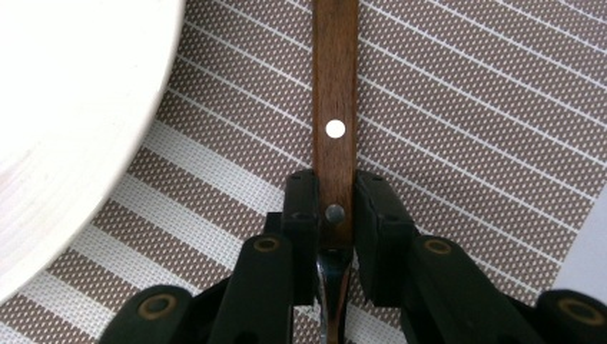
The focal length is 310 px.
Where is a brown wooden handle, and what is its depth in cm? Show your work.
Location: (335, 49)
Edges: (313, 123), (355, 124)
Span in the image = sqrt((355 - 313)^2 + (124 - 123)^2) = 42 px
Physical span ≈ 1.2 cm
Depth = focal length * physical span / span in the image = 310 * 1.2 / 42 = 8.9 cm
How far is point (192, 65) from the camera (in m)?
0.117
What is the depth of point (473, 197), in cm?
11.1
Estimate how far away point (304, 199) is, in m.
0.076
